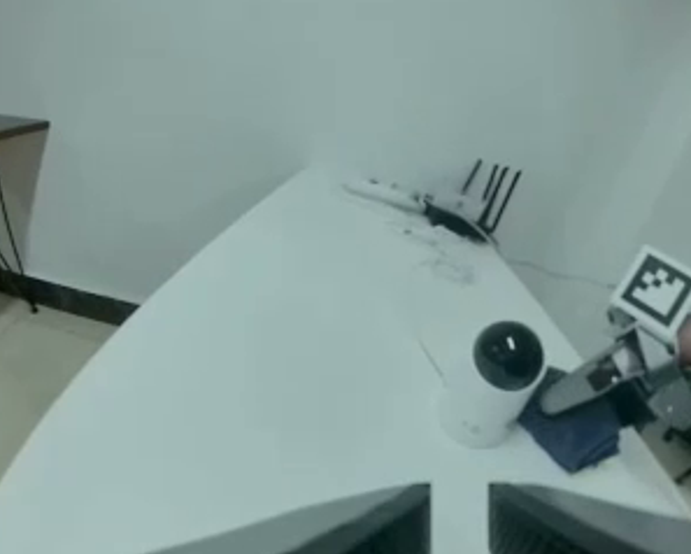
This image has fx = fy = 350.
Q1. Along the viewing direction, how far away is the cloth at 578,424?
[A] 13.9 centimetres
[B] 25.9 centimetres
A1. B

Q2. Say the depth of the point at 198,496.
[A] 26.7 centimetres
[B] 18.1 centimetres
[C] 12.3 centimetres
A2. B

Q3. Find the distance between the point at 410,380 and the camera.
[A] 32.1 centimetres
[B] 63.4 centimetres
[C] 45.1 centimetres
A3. A

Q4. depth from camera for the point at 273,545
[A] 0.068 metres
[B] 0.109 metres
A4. A

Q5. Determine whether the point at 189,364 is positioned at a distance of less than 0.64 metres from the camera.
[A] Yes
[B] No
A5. A

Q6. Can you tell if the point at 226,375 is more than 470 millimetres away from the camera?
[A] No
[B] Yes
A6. A

